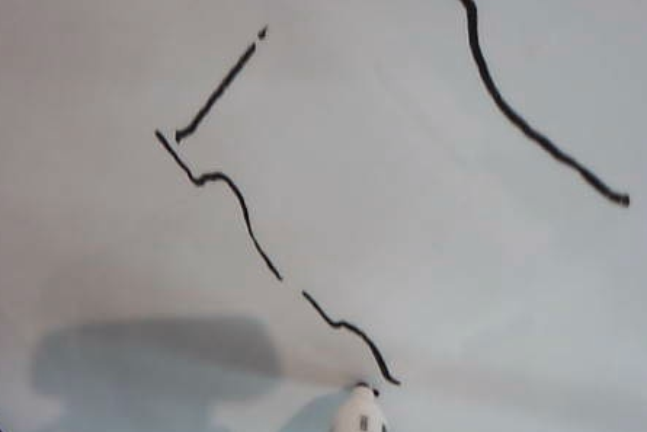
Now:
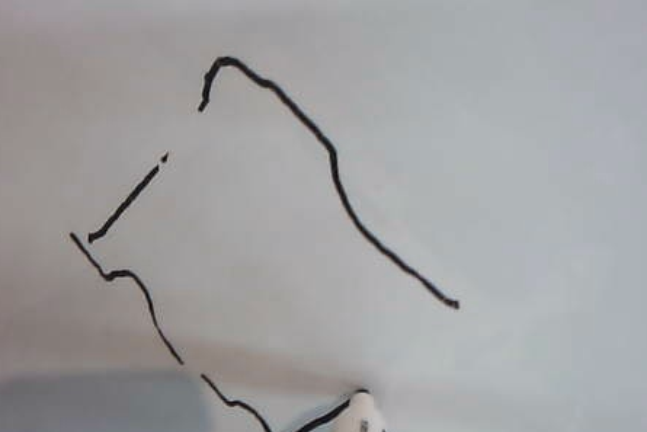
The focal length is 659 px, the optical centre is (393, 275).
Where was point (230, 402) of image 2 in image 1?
[334, 323]
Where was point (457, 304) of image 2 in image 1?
[626, 200]
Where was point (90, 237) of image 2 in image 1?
[178, 136]
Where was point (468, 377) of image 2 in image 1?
[636, 291]
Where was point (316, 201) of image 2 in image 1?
[446, 74]
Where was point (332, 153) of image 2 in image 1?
[470, 10]
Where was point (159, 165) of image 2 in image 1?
[255, 42]
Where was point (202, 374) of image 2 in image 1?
[303, 291]
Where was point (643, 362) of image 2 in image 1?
out of view
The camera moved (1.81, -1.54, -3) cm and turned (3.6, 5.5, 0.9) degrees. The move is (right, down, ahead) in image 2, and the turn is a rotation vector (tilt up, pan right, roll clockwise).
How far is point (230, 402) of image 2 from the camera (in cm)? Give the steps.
In image 1: (334, 323)
Lens distortion: small
Corrected for the turn = (334, 323) rotated by (-3.6, -5.5, -0.9) degrees = (270, 367)
Shift in x = 270 - 230 = 40 px
Pixels from centre = 270 - 393 = -123 px
Depth = (focal length · move right - pixels from centre · move ahead) / shift = (659 · 1.81 - (-123) · (-3)) / 40 = (1192.79 - 369) / 40 = 823.79 / 40 = 20.6 cm
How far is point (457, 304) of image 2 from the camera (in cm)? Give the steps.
In image 1: (626, 200)
Lens distortion: small
Corrected for the turn = (626, 200) rotated by (-3.6, -5.5, -0.9) degrees = (555, 240)
Shift in x = 555 - 457 = 98 px
Pixels from centre = 555 - 393 = 162 px
Depth = (focal length · move right - pixels from centre · move ahead) / shift = (659 · 1.81 - 162 · (-3)) / 98 = (1192.79 - (-486)) / 98 = 1678.79 / 98 = 17.1 cm
